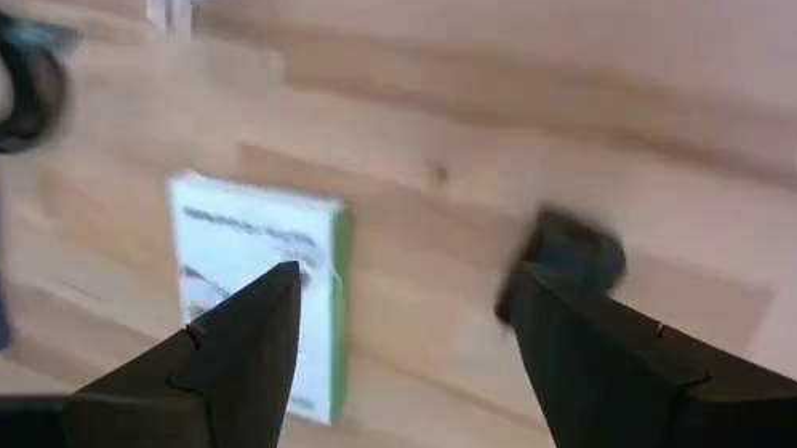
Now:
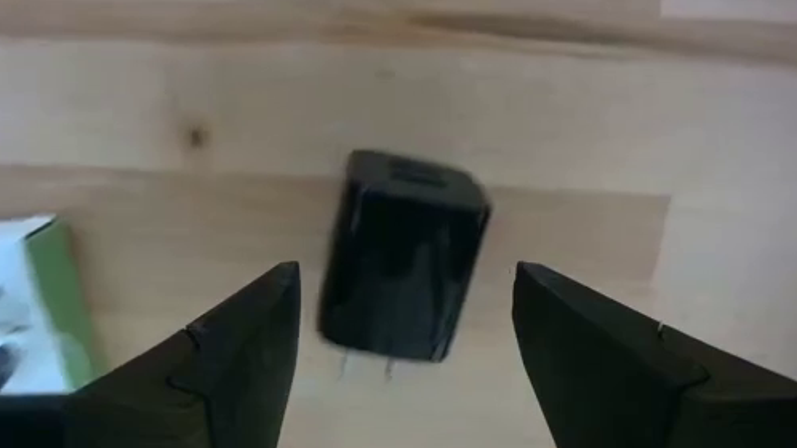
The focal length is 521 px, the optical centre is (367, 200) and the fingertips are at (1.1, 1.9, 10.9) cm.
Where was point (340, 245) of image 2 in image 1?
[522, 267]
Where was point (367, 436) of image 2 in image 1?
[503, 387]
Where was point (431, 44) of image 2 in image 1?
[618, 150]
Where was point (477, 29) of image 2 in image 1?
[654, 147]
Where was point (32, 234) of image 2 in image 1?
[334, 212]
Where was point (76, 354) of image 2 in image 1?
[338, 287]
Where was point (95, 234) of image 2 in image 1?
[368, 219]
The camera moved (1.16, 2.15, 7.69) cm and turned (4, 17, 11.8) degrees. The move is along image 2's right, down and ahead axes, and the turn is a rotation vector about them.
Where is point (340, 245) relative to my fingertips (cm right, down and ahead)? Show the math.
Match in image 1: (522, 267)
Lens distortion: small
Without the rotation = (522, 267) rotated by (-4, -17, -11.8) degrees = (378, 284)
Parallax in y = 284 - 245 = 39 px
Pixels from centre = 284 - 200 = 84 px
Depth = (focal length * move down - pixels from centre * move ahead) / parallax = (521 * 2.15 - 84 * 7.69) / 39 = (1120.15 - 645.96) / 39 = 474.19 / 39 = 12.2 cm
Right of the camera = (x - centre x) * depth / focal length = (340 - 367) * 12.2 / 521 = -0.6 cm
Down from the camera = (y - centre y) * depth / focal length = (245 - 200) * 12.2 / 521 = 1.1 cm
Offset = (right, down, depth) - fingertips = (-0.6, 1.1, 12.2) - (1.1, 1.9, 10.9) = (-1.7, -0.8, 1.3) cm
Between the fingers? maybe
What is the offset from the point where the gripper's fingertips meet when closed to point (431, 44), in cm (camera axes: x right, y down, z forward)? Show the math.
Match in image 1: (618, 150)
Lens distortion: small
Without the rotation = (618, 150) rotated by (-4, -17, -11.8) degrees = (437, 159)
Parallax in y = 159 - 44 = 115 px
Pixels from centre = 159 - 200 = -41 px
Depth = (focal length * move down - pixels from centre * move ahead) / parallax = (521 * 2.15 - (-41) * 7.69) / 115 = (1120.15 - (-315.29)) / 115 = 1435.44 / 115 = 12.5 cm
Right of the camera = (x - centre x) * depth / focal length = (431 - 367) * 12.5 / 521 = 1.5 cm
Down from the camera = (y - centre y) * depth / focal length = (44 - 200) * 12.5 / 521 = -3.7 cm
Offset = (right, down, depth) - fingertips = (1.5, -3.7, 12.5) - (1.1, 1.9, 10.9) = (0.4, -5.6, 1.6) cm
Between the fingers? no
